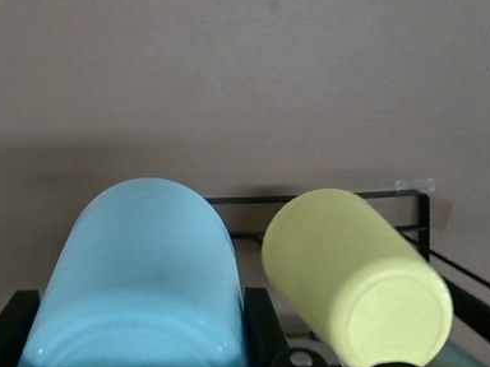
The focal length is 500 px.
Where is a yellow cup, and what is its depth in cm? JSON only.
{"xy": [354, 278], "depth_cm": 21.0}
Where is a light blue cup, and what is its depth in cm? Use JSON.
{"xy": [138, 302], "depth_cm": 11.9}
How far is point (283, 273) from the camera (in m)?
0.260
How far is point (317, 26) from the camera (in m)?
0.364
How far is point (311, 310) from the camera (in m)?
0.229
